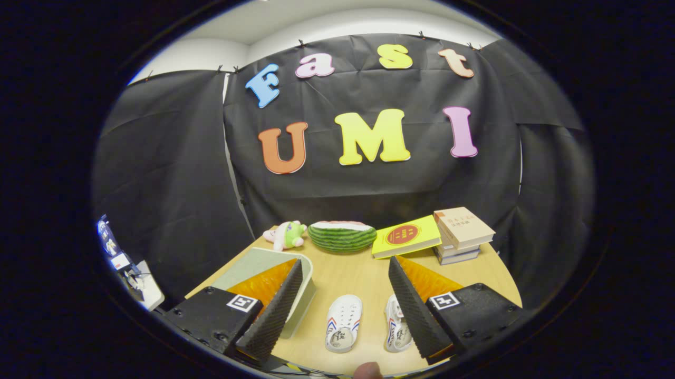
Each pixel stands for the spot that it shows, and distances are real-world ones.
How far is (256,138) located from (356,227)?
849 mm

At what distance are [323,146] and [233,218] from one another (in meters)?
0.81

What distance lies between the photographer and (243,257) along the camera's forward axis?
0.42 m

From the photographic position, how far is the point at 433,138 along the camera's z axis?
0.70 metres

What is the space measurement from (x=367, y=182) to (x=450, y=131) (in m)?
0.53

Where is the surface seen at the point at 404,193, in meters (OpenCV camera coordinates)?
(0.305, 0.009, 0.801)

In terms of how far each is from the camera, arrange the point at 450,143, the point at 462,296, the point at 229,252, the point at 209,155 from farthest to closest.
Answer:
the point at 229,252 > the point at 209,155 > the point at 450,143 > the point at 462,296

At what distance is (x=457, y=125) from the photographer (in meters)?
0.64

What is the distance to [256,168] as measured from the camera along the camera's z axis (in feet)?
3.10

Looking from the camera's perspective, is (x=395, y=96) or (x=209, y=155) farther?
(x=209, y=155)

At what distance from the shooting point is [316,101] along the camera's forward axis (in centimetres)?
77.3

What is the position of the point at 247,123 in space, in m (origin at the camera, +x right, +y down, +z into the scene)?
(-0.617, -0.512, 0.884)

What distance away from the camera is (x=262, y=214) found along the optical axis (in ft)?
3.43

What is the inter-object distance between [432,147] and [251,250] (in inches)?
35.13

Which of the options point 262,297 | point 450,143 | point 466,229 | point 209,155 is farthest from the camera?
point 209,155

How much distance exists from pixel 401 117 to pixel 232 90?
1199mm

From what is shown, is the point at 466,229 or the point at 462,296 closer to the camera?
the point at 462,296

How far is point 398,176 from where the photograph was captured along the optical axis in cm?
78.7

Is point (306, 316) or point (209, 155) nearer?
point (306, 316)

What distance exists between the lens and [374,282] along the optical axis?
19.04 inches

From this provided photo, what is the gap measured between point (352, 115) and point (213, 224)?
42.95 inches

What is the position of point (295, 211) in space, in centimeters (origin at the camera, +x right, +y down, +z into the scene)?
(-27.6, 13.3, 97.3)

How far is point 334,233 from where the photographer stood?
635 millimetres
